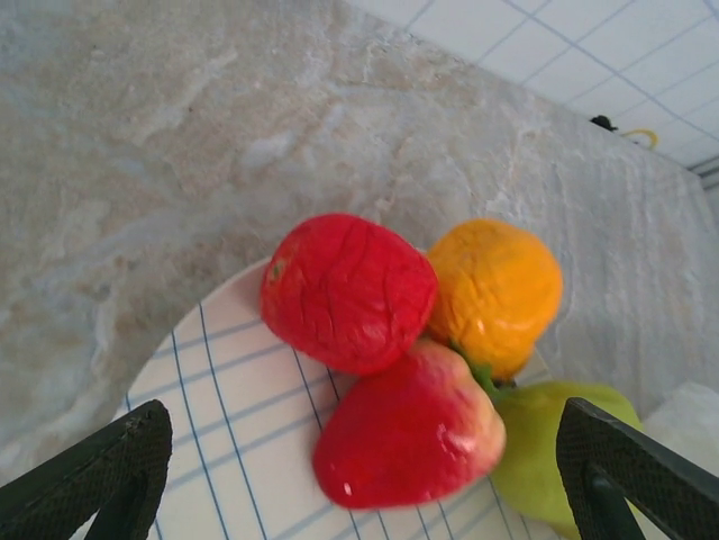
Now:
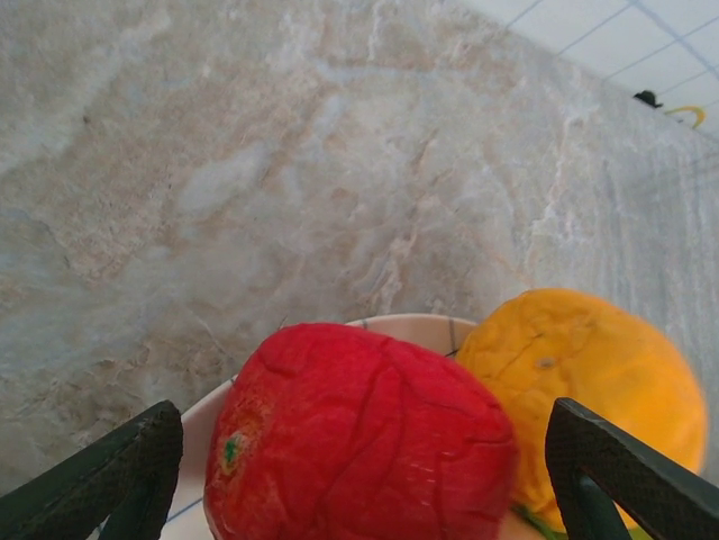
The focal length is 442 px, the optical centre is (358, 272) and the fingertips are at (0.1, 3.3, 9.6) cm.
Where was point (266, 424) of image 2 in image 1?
[296, 249]
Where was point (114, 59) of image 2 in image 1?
[205, 75]
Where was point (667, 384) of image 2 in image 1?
[531, 259]
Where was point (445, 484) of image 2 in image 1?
[389, 281]
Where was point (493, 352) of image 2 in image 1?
[437, 256]
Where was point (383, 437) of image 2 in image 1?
[355, 252]
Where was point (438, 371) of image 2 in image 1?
[388, 232]
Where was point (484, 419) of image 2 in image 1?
[415, 259]
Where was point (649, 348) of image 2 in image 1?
[523, 241]
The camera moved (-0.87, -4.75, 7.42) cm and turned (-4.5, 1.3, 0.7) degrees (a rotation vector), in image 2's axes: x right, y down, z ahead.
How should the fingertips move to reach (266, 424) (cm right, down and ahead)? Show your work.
Match in image 1: (296, 249)
Lens distortion: small
With the camera's turn undone = (296, 249) rotated by (4.5, -1.3, -0.7) degrees = (285, 215)
Shift in y = 215 − 424 = -209 px
Pixels from centre = 215 − 272 = -57 px
Depth = (focal length × move down − pixels from centre × move ahead) ÷ shift = (442 × (-4.75) − (-57) × 7.42) ÷ (-209) = (-2099.5 − (-422.94)) ÷ (-209) = -1676.56 ÷ (-209) = 8.0 cm
Right of the camera = (x − centre x) × depth ÷ focal length = (266 − 358) × 8.0 ÷ 442 = -1.7 cm
Down from the camera = (y − centre y) × depth ÷ focal length = (424 − 272) × 8.0 ÷ 442 = 2.8 cm
From the fingertips = (right, down, depth) − fingertips = (-1.7, 2.8, 8.0) − (0.1, 3.3, 9.6) = (-1.8, -0.5, -1.6) cm
Would the fingertips close on that exact spot? maybe
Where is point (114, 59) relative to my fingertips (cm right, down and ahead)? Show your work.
Match in image 1: (205, 75)
Lens distortion: small
With the camera's turn undone = (205, 75) rotated by (4.5, -1.3, -0.7) degrees = (185, 32)
Shift in x = 185 − 114 = 71 px
Pixels from centre = 185 − 358 = -173 px
Depth = (focal length × move right − pixels from centre × move ahead) ÷ shift = (442 × (-0.87) − (-173) × 7.42) ÷ 71 = (-384.54 − (-1283.66)) ÷ 71 = 899.12 ÷ 71 = 12.7 cm
Right of the camera ≈ -7.2 cm
Down from the camera ≈ -6.2 cm
From the fingertips = (right, down, depth) − fingertips = (-7.2, -6.2, 12.7) − (0.1, 3.3, 9.6) = (-7.3, -9.5, 3.1) cm
Would the fingertips close on that exact spot? no
